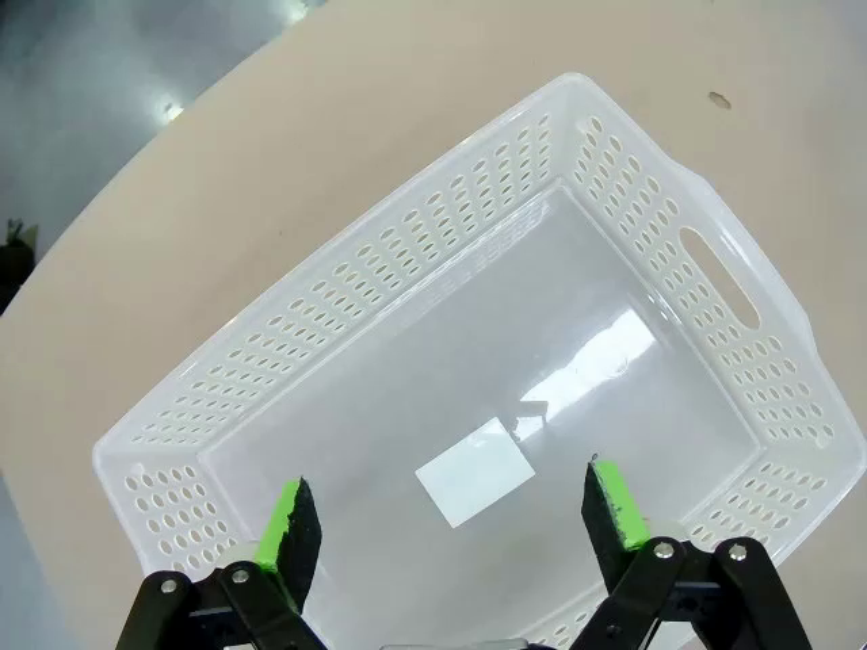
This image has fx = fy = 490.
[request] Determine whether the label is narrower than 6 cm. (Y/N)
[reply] Y
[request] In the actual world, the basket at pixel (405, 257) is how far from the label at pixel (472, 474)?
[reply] 11.1 cm
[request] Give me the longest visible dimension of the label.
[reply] 5.0 cm
